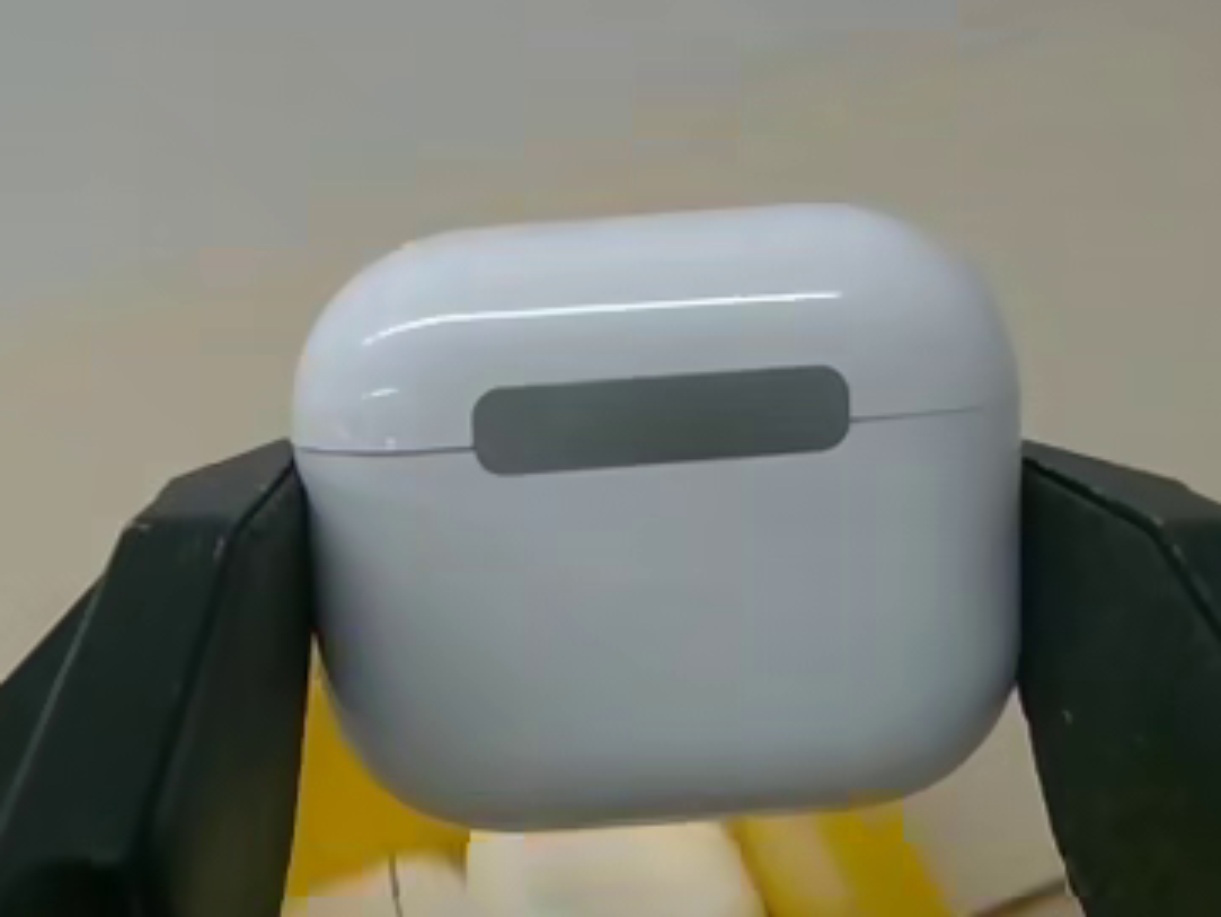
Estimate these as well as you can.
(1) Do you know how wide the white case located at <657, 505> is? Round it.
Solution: 0.05 m.
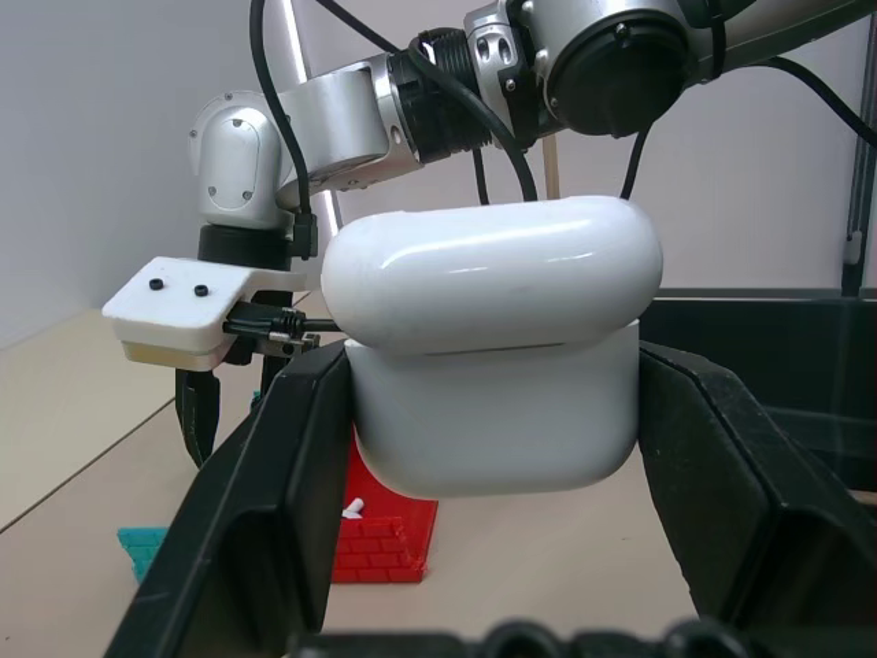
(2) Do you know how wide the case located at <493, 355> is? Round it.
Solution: 0.05 m.
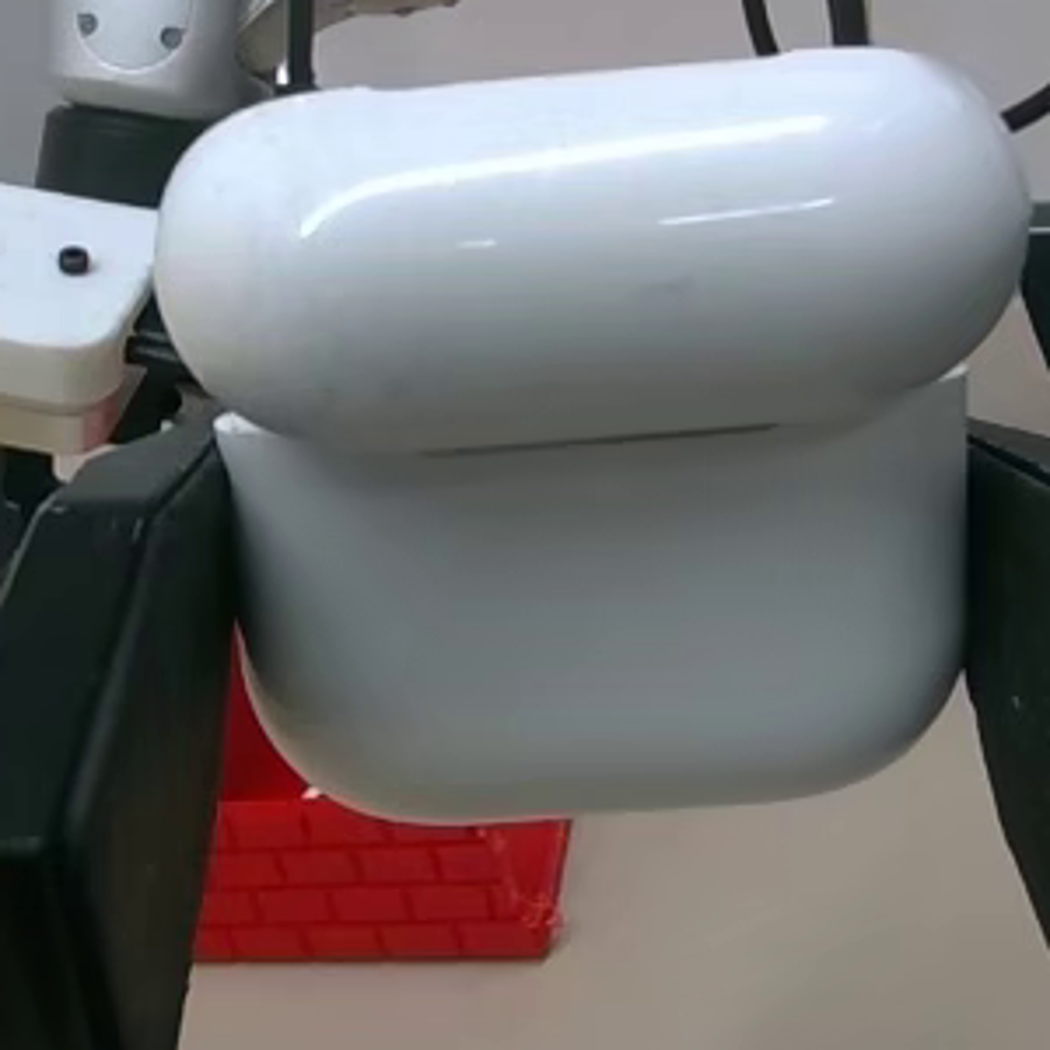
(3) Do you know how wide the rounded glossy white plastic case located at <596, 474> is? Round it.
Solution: 0.05 m.
